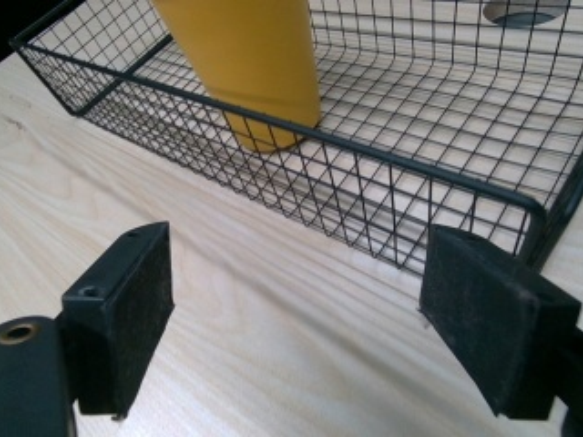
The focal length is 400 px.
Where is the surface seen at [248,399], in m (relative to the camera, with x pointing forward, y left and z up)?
(0.166, 0.018, -0.077)

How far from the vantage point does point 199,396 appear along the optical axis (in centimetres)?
17.1

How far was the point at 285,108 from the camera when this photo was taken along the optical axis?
0.222m

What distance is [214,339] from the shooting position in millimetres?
186

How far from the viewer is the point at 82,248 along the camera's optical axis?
0.245 m

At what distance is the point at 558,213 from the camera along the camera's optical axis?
180 millimetres

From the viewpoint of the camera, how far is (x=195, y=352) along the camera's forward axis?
0.184 metres

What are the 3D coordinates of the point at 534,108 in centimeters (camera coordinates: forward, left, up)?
(22.5, -13.1, 6.0)

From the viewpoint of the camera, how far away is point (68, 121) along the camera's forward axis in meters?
0.349

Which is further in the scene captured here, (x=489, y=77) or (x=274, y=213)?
(x=489, y=77)

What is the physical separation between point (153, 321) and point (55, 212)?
0.784 feet

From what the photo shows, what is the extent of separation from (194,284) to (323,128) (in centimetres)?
12.6

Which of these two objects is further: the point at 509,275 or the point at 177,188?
the point at 177,188

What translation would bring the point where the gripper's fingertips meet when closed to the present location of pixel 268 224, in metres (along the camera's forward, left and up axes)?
(0.107, 0.012, 0.003)

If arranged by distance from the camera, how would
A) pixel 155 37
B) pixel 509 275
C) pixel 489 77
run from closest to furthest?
pixel 509 275, pixel 489 77, pixel 155 37

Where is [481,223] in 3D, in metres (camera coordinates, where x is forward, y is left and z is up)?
(0.190, -0.087, -0.002)

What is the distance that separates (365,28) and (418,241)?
20.0 centimetres

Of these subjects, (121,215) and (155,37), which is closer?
(121,215)

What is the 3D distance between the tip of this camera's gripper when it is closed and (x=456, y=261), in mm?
44

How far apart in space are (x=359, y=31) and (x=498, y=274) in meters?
0.277

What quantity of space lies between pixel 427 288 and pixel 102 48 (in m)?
0.460

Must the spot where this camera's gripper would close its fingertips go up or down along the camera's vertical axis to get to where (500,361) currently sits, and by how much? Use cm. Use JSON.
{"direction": "down", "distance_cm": 2.0}

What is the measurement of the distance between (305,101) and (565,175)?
13.4cm

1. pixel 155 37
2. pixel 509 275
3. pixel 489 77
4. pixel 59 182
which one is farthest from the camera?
pixel 155 37

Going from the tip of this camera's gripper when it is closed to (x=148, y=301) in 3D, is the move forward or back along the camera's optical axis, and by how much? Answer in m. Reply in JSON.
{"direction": "back", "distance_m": 0.033}

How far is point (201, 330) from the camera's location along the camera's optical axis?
19.0 centimetres

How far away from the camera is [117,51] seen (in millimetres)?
411
